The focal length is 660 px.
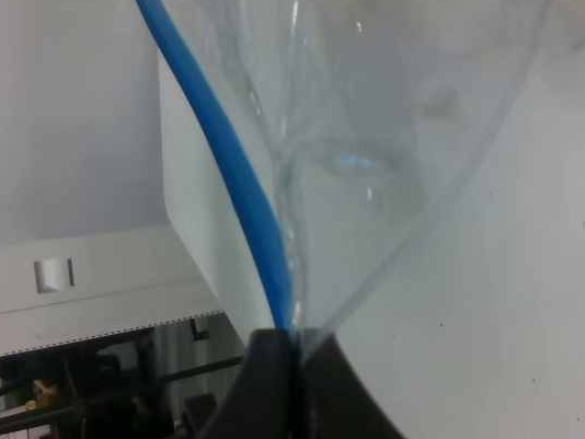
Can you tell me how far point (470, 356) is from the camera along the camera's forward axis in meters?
0.279

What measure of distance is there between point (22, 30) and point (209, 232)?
0.263 m

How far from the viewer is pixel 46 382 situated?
9.062 ft

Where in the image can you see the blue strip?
[239,183]

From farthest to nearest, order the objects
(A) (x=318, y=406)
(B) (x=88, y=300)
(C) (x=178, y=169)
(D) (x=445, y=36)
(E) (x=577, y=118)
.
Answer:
1. (B) (x=88, y=300)
2. (C) (x=178, y=169)
3. (D) (x=445, y=36)
4. (E) (x=577, y=118)
5. (A) (x=318, y=406)

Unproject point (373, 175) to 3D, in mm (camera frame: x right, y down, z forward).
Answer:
(41, -23, 341)

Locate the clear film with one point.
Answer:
(413, 84)

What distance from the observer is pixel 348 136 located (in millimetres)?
354

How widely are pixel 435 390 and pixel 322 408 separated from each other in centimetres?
23.1

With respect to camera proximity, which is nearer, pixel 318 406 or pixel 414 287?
pixel 318 406

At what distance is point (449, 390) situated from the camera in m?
0.296

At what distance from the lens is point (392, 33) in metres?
0.306

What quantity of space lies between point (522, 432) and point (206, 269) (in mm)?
407

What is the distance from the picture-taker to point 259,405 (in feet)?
0.295

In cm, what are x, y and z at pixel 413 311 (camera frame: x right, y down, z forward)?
(5.7, 4.3, 31.3)

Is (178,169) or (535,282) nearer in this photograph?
(535,282)

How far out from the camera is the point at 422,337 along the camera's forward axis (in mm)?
310

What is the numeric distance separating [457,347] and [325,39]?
0.174 metres

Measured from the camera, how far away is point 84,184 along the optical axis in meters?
0.741
